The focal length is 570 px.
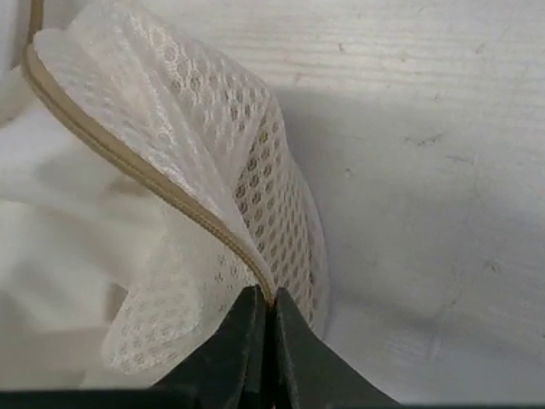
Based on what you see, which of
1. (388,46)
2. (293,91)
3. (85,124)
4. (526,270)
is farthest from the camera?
(293,91)

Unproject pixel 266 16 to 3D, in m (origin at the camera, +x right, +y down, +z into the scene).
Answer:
(-0.003, -0.074, 0.225)

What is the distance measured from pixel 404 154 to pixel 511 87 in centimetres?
3.9

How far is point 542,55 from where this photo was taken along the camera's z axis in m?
0.170

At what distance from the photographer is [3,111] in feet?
0.596

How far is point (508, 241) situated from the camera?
0.576 ft

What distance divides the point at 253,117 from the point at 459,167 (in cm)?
7.3

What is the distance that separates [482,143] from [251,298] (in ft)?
0.314

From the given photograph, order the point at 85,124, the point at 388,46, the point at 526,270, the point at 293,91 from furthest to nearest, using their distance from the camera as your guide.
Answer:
the point at 293,91 → the point at 388,46 → the point at 526,270 → the point at 85,124

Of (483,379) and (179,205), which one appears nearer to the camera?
(179,205)

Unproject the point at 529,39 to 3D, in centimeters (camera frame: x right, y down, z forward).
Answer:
(7.8, -5.0, 17.2)

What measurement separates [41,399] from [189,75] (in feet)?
0.404

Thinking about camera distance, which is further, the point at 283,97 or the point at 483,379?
the point at 283,97

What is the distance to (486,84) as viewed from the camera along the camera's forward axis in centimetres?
17.9

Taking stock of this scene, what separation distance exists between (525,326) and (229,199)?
0.102 meters

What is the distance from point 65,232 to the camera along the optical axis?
176mm

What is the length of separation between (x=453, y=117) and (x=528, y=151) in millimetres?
26

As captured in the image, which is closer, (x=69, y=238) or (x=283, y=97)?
(x=69, y=238)

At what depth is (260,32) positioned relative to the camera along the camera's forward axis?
0.226 m

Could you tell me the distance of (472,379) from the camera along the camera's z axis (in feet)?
0.595

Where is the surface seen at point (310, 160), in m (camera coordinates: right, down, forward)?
(0.014, -0.016, 0.214)

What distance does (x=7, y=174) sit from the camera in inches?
6.71

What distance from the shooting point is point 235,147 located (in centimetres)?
15.0
